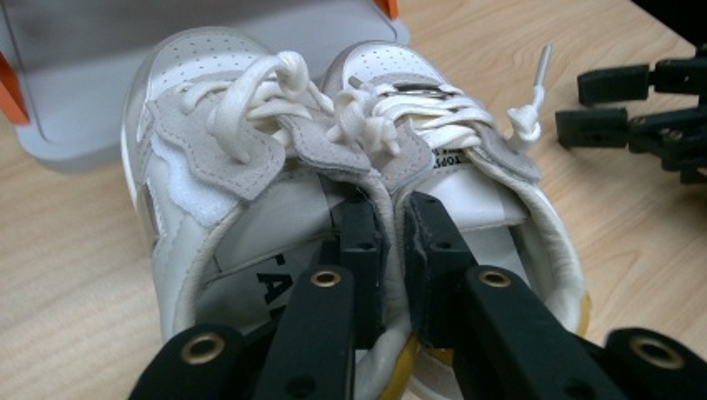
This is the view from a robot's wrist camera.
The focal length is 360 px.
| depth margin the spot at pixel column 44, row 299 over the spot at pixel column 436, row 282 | 8.4 centimetres. |
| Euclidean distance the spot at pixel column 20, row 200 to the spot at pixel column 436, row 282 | 21.1 centimetres. |
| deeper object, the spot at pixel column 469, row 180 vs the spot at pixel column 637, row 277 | The spot at pixel column 637, row 277. |
